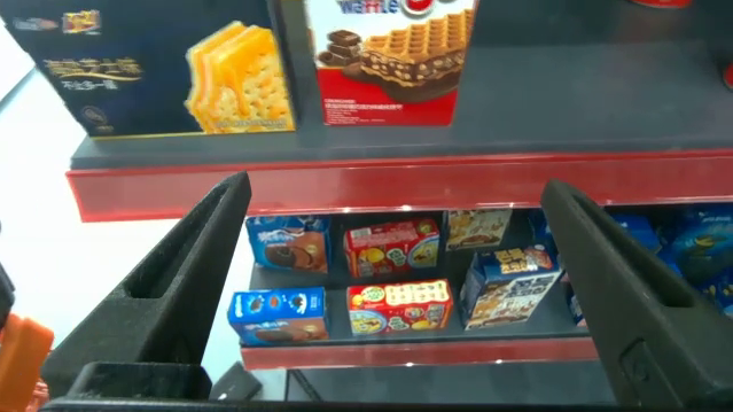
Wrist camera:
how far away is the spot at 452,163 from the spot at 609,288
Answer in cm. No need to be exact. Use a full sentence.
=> The segment joining the spot at 609,288 and the spot at 452,163 has a length of 18 cm.
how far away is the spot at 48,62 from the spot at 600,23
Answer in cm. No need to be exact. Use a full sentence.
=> The segment joining the spot at 600,23 and the spot at 48,62 has a length of 46 cm.
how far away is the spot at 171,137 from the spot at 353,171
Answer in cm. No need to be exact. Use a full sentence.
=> The segment joining the spot at 353,171 and the spot at 171,137 has a length of 14 cm.
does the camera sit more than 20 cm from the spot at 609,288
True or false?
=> False
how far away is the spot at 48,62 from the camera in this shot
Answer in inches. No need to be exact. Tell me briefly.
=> The spot at 48,62 is at a depth of 9 in.
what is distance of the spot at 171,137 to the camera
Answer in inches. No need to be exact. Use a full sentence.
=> The z-distance from the camera to the spot at 171,137 is 11 in.
